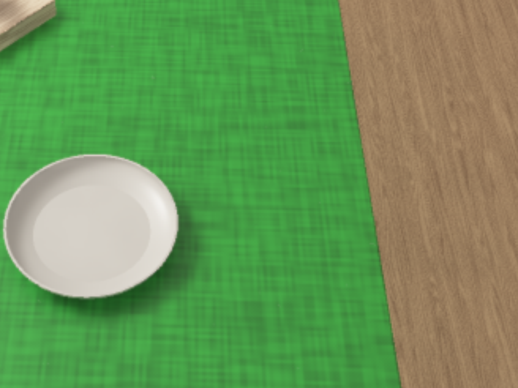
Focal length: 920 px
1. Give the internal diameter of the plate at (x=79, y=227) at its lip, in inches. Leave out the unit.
5
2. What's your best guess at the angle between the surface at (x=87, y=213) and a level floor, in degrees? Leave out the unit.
0
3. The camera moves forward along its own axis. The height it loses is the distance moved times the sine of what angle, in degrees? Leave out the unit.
52
